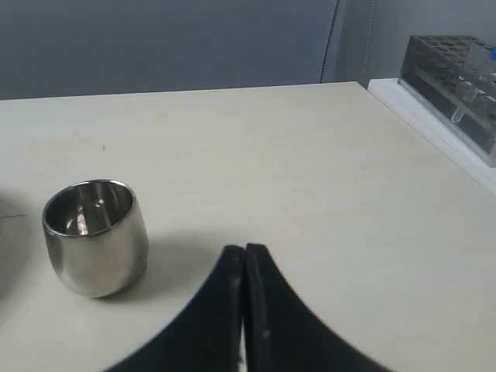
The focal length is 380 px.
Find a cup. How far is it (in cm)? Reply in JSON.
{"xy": [95, 238], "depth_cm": 27.1}
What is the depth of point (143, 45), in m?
0.824
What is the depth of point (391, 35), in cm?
84.9
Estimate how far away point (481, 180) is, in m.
0.473
